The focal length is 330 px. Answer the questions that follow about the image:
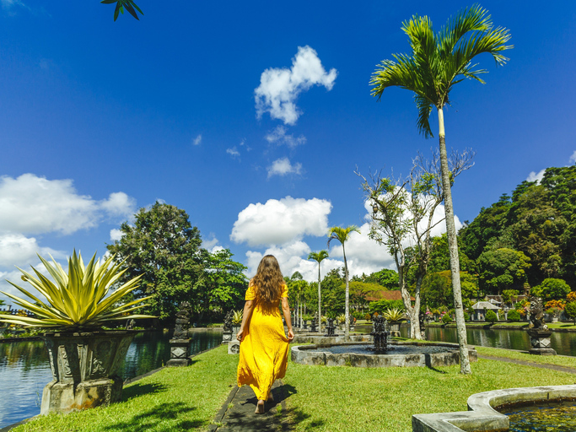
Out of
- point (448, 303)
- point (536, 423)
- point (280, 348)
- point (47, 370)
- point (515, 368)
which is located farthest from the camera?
point (448, 303)

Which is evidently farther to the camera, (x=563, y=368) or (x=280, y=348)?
(x=563, y=368)

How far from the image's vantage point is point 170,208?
4177 cm

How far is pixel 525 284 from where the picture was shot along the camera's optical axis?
4379 cm

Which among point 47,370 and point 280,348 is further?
point 47,370

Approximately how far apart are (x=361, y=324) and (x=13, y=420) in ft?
162

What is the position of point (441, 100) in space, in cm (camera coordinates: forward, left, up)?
(880, -408, 306)

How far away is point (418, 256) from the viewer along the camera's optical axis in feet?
64.9

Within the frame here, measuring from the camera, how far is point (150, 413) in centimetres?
425

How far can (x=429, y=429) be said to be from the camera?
250 cm

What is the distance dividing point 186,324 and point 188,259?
104ft

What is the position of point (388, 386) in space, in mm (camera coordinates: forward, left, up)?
(5655, -1719, -2940)

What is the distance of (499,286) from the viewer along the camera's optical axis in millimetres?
49390

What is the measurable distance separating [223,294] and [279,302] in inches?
1703

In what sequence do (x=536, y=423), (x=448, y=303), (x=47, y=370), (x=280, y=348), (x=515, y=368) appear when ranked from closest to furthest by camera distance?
(x=536, y=423), (x=280, y=348), (x=515, y=368), (x=47, y=370), (x=448, y=303)

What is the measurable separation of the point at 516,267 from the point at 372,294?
22.0m

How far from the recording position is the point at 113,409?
4.36m

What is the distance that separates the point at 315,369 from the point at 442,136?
667 centimetres

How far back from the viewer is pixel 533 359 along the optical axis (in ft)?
31.6

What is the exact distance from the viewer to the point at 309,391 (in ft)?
18.1

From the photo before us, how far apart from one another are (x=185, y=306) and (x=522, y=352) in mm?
11480

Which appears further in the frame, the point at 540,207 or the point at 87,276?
the point at 540,207

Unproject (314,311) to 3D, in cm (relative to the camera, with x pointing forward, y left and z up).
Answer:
(6395, -521, -1874)
